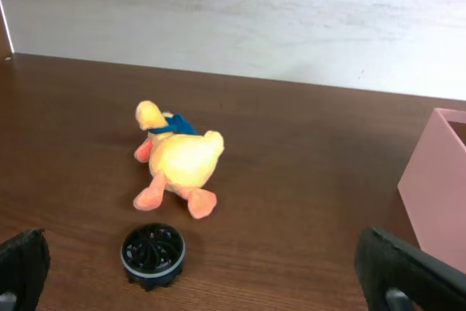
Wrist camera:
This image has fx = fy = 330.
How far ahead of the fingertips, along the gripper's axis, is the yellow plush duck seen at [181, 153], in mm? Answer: around 209 millimeters
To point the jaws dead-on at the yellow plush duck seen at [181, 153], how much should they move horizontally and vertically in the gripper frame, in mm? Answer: left: 22 millimeters, down: 90 millimeters
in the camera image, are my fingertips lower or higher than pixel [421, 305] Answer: higher
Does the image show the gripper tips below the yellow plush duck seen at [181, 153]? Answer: yes
